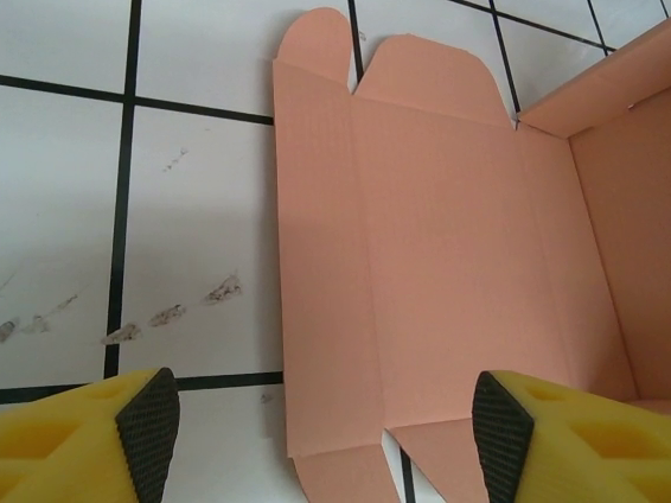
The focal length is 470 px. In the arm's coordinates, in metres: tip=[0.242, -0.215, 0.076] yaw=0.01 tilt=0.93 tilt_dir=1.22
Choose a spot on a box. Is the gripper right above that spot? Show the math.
Box: at (457, 244)
Going straight down, the gripper lands at: (234, 398)
Error right in the image ≈ 0.097 m
Error up in the image ≈ 0.066 m
Image right, in the arm's axes = (cos(yaw), sin(yaw)) = (cos(0.01), sin(0.01)) = (1.000, 0.010)
Image up, in the arm's axes = (-sin(yaw), cos(yaw)) = (-0.010, 1.000)
Move = error right × image right + error up × image up = 0.097 × (1.000, 0.010) + 0.066 × (-0.010, 1.000) = (0.096, 0.067) m
New position = tip + move = (0.242, -0.215) + (0.096, 0.067) = (0.338, -0.148) m
Distance to move = √(0.096² + 0.067²) = 0.117 m
Lined up (within 0.02 m)? 0.117 ≥ 0.02, so no
